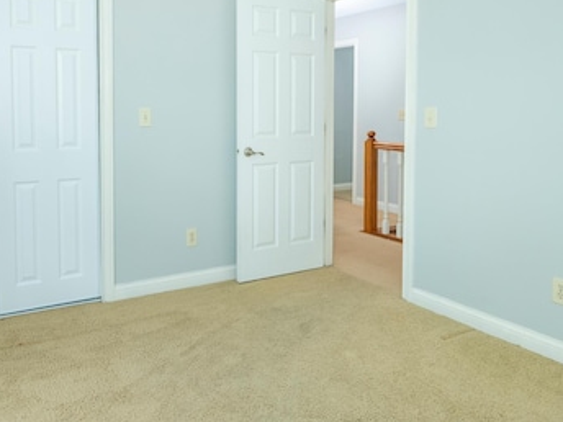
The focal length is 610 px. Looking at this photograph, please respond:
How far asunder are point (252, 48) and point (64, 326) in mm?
2062

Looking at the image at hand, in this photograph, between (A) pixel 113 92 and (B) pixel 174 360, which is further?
(A) pixel 113 92

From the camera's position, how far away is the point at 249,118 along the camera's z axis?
3992 mm

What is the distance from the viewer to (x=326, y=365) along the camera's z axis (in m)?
2.78

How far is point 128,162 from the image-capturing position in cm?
364

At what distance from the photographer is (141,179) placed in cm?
370

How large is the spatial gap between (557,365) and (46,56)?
119 inches

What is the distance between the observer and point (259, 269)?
4154 mm

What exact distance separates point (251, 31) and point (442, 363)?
7.67 ft

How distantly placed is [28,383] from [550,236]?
2.43m

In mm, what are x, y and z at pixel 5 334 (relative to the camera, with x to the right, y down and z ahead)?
(-1423, 637, 3076)

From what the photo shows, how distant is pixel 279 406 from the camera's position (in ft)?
7.79

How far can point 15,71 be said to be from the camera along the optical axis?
10.6 feet

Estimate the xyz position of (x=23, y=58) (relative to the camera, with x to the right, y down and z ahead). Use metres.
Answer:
(-1.39, -0.82, 3.25)

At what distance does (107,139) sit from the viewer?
3.52m

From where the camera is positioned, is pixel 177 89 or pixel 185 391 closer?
pixel 185 391

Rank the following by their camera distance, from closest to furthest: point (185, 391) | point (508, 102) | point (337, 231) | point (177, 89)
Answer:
point (185, 391) → point (508, 102) → point (177, 89) → point (337, 231)

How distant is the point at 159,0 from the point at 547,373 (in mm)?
2891

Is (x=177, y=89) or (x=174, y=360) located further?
(x=177, y=89)

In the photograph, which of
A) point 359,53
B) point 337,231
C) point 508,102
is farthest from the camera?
point 359,53

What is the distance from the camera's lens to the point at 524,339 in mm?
3036

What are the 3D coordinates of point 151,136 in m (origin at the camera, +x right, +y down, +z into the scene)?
(-0.80, -0.45, 3.71)

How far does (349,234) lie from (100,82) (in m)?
3.09
